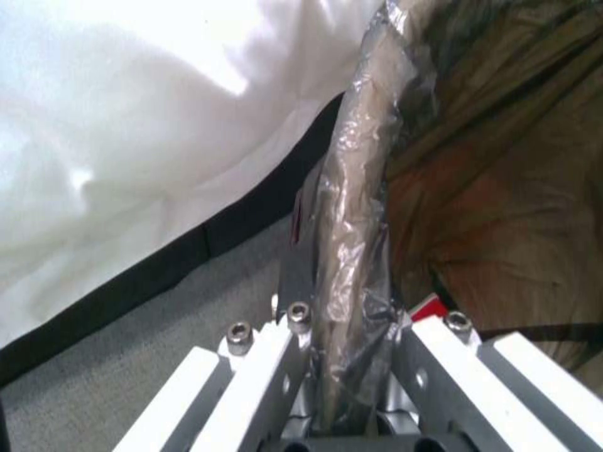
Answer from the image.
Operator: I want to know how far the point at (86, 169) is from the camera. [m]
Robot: 0.135
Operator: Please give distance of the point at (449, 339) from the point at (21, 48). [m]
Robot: 0.159
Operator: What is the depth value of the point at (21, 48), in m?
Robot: 0.110
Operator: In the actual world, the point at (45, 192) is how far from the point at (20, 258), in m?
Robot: 0.031
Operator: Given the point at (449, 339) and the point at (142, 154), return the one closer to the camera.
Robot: point at (449, 339)
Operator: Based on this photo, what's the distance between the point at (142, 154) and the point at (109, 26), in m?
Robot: 0.042
